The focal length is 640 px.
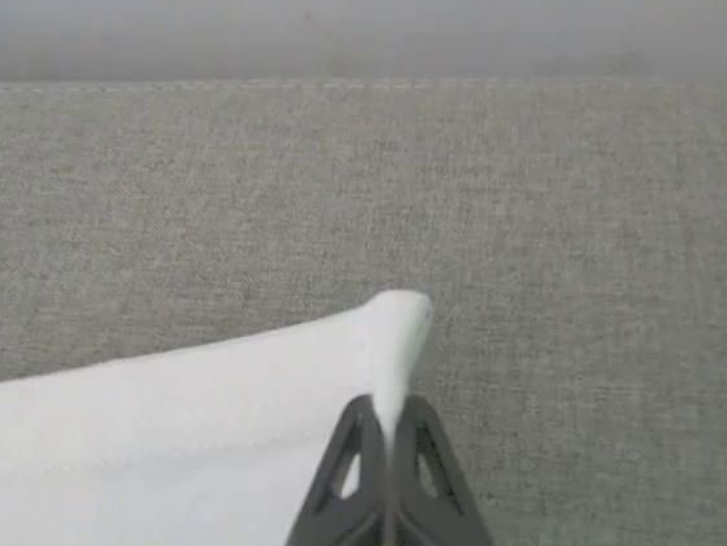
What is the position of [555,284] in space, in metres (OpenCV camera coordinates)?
(0.044, 0.003, 0.149)

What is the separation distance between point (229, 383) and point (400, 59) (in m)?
0.21

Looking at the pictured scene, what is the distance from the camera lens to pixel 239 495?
0.439ft

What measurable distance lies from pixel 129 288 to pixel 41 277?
2.6cm

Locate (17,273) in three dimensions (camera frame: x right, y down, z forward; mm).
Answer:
(-91, 0, 172)

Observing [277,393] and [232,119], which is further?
[232,119]

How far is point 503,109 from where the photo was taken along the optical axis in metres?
0.18

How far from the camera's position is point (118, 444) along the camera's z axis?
0.15m

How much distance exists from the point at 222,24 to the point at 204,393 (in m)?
0.21

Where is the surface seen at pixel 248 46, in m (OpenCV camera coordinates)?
(-0.054, -0.106, 0.316)

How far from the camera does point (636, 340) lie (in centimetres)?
14.0

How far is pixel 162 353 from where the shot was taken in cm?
15.5

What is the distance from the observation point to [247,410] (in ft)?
0.47

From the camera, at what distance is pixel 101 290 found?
0.17 meters

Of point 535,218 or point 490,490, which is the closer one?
point 490,490

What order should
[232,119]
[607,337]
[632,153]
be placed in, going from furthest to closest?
[232,119], [632,153], [607,337]

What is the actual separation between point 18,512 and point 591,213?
0.491ft

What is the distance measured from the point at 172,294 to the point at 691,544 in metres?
0.13

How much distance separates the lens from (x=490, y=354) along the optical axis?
0.468 ft

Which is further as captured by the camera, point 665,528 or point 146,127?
point 146,127

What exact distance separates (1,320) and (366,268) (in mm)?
94

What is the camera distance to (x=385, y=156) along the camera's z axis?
0.17 m

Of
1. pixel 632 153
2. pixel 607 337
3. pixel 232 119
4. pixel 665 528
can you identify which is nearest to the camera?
pixel 665 528
